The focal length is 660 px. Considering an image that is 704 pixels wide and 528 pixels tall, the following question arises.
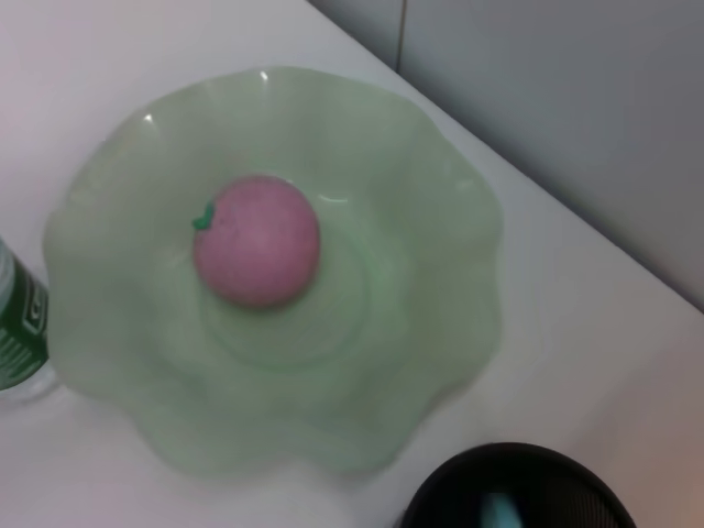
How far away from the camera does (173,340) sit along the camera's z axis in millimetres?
347

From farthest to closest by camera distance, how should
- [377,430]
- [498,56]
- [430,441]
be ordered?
[498,56]
[430,441]
[377,430]

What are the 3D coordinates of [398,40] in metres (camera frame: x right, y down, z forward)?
(0.025, -0.146, 0.433)

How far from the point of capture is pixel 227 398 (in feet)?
1.110

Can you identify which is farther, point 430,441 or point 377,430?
point 430,441

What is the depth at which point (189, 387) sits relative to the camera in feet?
1.116

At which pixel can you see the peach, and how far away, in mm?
(256, 241), 316 mm

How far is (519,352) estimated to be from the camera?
1.160 feet

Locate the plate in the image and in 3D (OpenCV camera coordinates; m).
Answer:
(430, 275), at (0.037, 0.005, 0.348)

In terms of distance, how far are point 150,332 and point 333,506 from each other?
0.411ft

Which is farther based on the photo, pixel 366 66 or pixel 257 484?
pixel 366 66

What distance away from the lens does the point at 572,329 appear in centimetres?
36.0

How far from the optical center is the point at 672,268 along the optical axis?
0.374 metres

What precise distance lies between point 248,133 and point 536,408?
213mm

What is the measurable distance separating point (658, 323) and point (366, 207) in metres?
0.171

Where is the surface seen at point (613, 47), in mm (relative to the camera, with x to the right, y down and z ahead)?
(118, -101, 312)

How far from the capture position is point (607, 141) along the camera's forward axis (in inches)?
13.81

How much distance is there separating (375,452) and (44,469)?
16.4cm

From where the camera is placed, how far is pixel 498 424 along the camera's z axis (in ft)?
1.106
